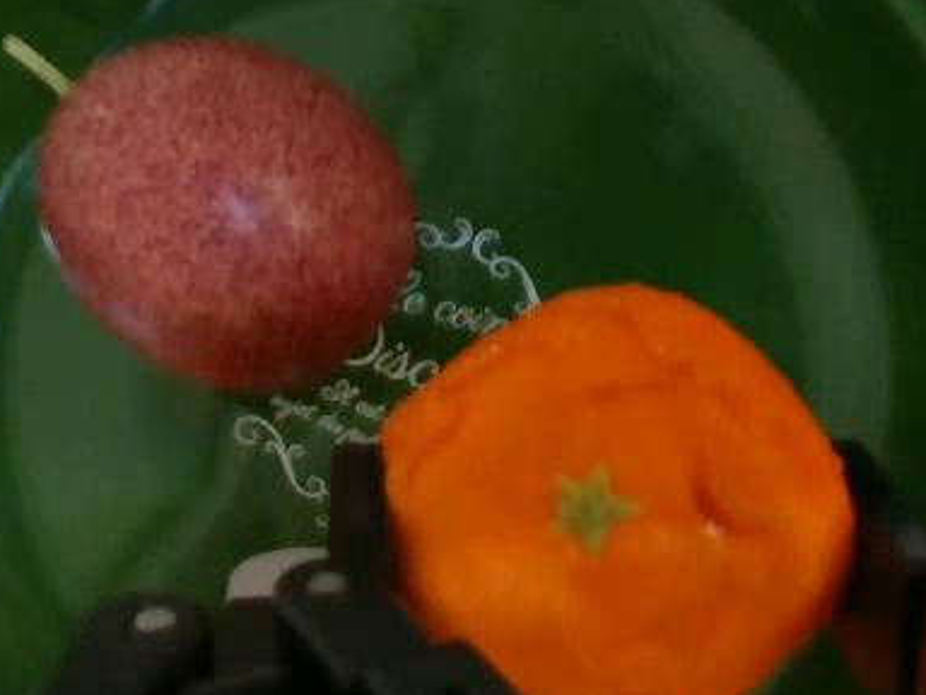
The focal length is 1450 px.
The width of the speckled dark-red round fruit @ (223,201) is 6.4 cm.
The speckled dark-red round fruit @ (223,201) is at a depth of 22.7 cm.
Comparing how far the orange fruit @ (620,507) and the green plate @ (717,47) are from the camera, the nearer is the orange fruit.
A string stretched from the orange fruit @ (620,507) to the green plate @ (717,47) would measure 13.8 cm.
